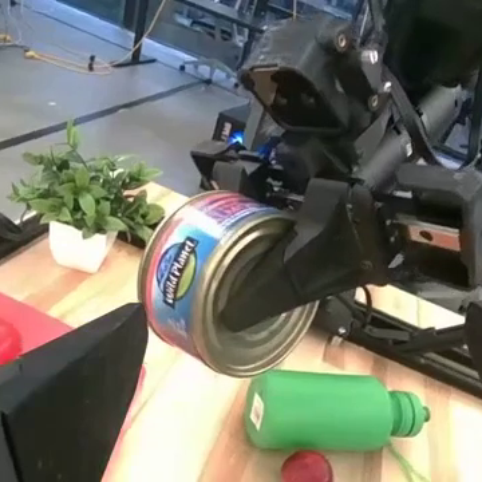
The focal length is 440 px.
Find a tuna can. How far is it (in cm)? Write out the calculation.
Pixel: (209, 243)
Edge pixels: (193, 355), (268, 206)
Apparent size = √((268 − 193)² + (355 − 206)²) = 167 px
Physical size ≈ 7.3 cm
Distance = focal length × physical size / apparent size = 440 × 7.3 / 167 = 19.2 cm
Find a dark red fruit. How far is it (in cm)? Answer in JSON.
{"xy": [301, 461], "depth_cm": 37.7}
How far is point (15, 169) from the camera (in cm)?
225.0
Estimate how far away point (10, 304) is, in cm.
38.6
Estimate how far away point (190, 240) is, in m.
0.18
